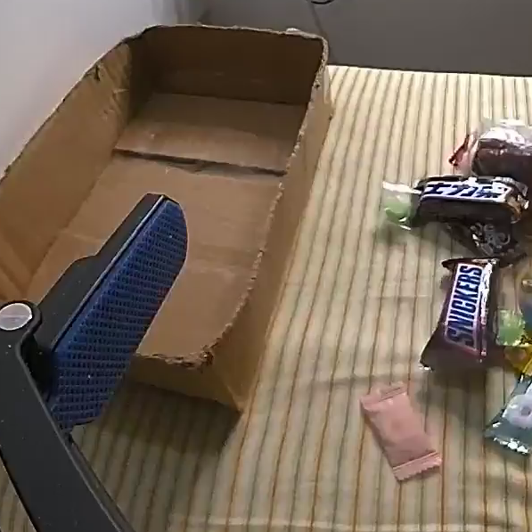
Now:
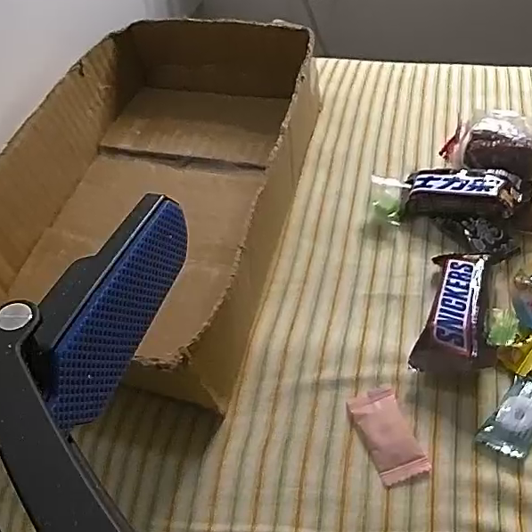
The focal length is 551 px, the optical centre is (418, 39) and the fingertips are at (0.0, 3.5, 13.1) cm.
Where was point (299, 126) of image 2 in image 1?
[313, 132]
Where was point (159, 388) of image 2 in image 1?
[177, 387]
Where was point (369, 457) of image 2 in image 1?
[382, 453]
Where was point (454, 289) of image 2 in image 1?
[463, 291]
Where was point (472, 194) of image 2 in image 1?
[481, 201]
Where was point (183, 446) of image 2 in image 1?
[200, 443]
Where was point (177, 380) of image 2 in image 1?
[198, 379]
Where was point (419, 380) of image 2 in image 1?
[430, 378]
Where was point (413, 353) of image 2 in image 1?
[425, 353]
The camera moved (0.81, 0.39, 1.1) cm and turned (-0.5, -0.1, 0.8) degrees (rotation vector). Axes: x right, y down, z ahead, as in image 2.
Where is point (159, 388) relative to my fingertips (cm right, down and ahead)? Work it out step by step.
Same point in image 1: (177, 387)
Lens distortion: too large to triangulate
Depth ≈ 18.5 cm
Right of the camera ≈ -11.3 cm
Down from the camera ≈ 15.2 cm
Offset = (right, down, depth) - fingertips = (-11.3, 15.2, 18.5) - (0.0, 3.5, 13.1) = (-11.3, 11.7, 5.4) cm
Is that point where the fingertips would close? no
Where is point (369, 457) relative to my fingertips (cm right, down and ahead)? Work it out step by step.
Same point in image 1: (382, 453)
Lens distortion: too large to triangulate
Depth ≈ 19.2 cm
Right of the camera ≈ -2.2 cm
Down from the camera ≈ 18.6 cm
Offset = (right, down, depth) - fingertips = (-2.2, 18.6, 19.2) - (0.0, 3.5, 13.1) = (-2.2, 15.1, 6.1) cm
Is that point where the fingertips would close? no
